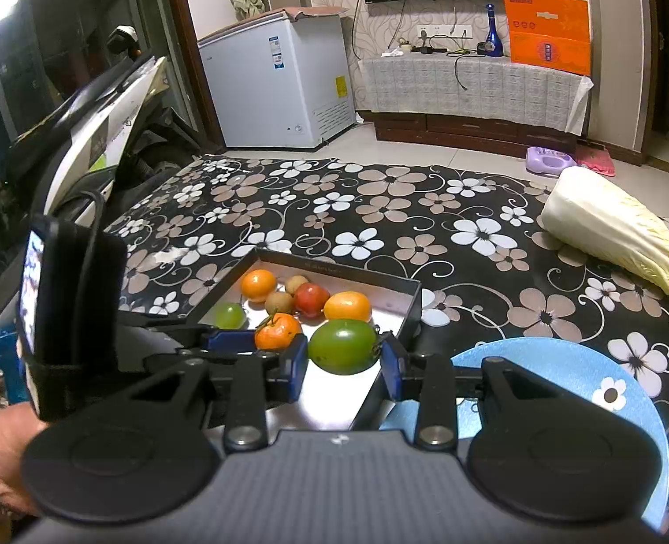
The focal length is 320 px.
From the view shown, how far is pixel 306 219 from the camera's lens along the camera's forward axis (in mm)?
426

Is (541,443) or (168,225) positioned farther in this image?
(168,225)

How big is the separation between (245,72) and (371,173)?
66.45 inches

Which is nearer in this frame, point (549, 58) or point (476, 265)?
point (476, 265)

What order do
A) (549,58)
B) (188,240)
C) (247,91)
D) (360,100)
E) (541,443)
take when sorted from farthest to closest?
(360,100) → (247,91) → (549,58) → (188,240) → (541,443)

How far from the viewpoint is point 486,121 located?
4.574 feet

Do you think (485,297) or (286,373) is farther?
(485,297)

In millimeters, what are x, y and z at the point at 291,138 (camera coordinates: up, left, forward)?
(805, 263, 1853)

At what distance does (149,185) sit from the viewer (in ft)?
3.56

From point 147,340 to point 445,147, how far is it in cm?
178.0

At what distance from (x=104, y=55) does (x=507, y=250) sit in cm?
289.2

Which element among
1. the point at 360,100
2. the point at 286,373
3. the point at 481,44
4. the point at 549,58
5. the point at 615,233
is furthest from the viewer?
the point at 360,100

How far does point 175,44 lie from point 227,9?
481 mm

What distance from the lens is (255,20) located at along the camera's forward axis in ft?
4.52

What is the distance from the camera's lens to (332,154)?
1766 millimetres

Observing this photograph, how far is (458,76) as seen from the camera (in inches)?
51.53

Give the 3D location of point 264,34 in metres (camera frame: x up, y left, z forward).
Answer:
(1.305, 0.398, 1.428)

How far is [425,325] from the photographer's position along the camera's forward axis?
0.870 feet

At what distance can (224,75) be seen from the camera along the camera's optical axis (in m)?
1.75

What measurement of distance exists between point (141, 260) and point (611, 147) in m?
2.24

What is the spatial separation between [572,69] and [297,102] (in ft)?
4.82

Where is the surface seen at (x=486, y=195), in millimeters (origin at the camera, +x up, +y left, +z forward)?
(102, -204, 399)

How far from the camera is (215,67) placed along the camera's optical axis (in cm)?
174.7
